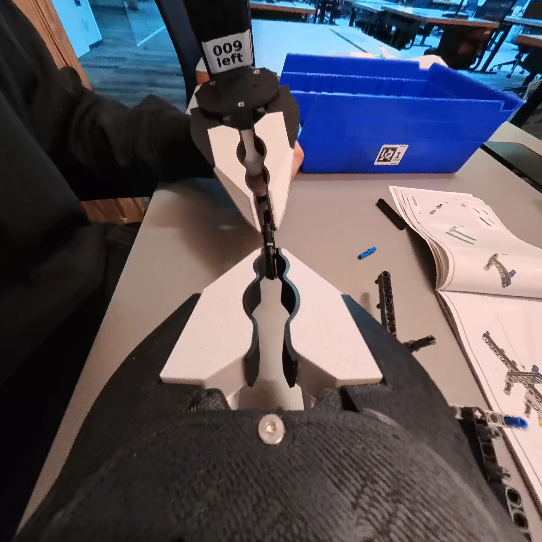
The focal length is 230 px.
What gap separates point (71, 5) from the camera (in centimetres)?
307.8

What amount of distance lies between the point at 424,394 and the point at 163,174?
0.340 m

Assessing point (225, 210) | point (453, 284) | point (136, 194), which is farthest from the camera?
point (136, 194)

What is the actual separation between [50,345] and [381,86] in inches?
23.69

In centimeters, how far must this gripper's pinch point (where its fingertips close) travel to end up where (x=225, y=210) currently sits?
15.5

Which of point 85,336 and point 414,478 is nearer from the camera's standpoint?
point 414,478

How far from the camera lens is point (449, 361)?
184 millimetres

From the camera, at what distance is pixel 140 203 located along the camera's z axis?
947 millimetres

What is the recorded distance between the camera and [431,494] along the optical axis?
4.1cm

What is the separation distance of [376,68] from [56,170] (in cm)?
51.1

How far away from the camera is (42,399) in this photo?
152 millimetres

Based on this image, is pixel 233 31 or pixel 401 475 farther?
pixel 233 31

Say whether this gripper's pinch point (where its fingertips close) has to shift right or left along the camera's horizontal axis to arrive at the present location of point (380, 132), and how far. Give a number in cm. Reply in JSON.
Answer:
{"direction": "right", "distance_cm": 14.5}

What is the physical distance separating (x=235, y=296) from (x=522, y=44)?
246.5 centimetres

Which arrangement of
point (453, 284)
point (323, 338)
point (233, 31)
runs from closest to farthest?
point (323, 338) → point (233, 31) → point (453, 284)

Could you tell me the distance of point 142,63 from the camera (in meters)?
3.258

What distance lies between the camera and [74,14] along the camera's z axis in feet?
10.257

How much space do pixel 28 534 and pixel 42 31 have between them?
2.871ft

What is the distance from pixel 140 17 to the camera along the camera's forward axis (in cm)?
398.7

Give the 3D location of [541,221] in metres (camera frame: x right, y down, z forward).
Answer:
(0.369, -0.067, 0.310)

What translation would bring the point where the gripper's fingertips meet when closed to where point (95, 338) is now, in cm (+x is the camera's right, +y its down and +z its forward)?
(-13.7, 6.7, 2.5)

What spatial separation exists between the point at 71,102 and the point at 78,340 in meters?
0.260

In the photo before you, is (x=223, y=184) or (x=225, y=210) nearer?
(x=223, y=184)

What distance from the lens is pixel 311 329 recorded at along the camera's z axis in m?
0.079

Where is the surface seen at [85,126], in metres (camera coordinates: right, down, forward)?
(-0.208, -0.162, 0.256)

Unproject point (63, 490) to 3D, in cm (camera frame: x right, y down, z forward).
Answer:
(-4.0, 4.3, 4.4)

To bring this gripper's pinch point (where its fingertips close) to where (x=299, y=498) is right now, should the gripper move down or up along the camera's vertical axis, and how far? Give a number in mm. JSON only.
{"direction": "down", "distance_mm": 55}
